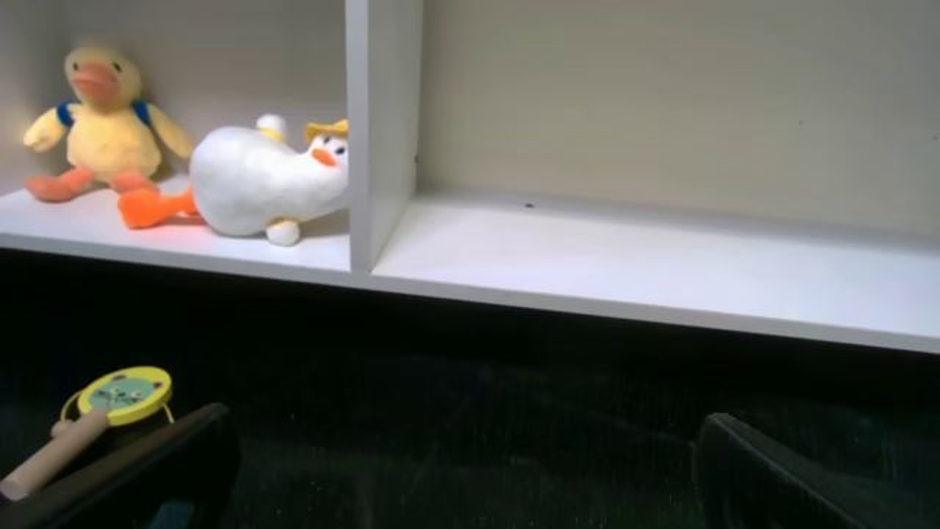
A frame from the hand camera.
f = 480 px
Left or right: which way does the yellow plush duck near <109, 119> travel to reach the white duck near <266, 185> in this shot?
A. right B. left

A

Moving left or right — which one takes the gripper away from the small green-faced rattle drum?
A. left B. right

B

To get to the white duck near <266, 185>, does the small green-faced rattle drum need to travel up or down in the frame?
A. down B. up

B

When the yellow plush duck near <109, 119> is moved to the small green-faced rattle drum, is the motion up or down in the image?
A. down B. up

A

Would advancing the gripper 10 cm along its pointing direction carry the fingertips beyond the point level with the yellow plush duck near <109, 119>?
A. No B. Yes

A

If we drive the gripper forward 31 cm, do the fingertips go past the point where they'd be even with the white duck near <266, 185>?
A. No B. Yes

B

